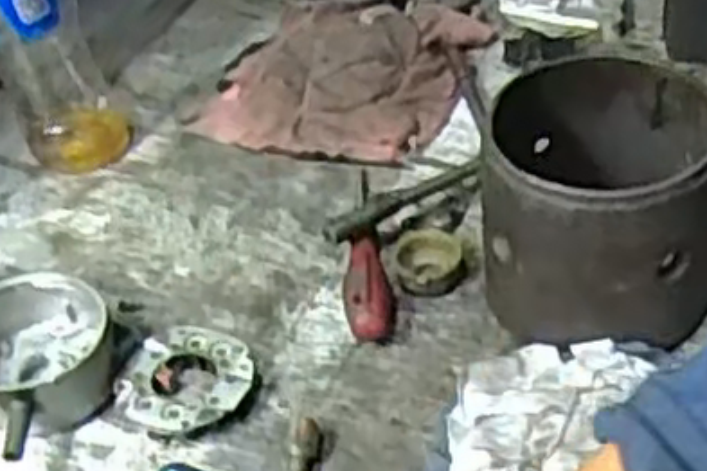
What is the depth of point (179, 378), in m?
0.621
